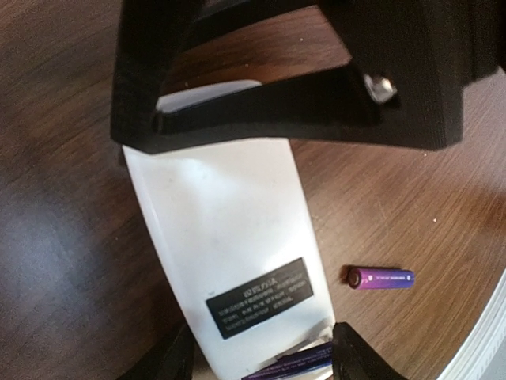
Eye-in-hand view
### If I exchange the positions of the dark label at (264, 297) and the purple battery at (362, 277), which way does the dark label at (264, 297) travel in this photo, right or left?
right

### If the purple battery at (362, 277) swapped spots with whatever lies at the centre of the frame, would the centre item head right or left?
right

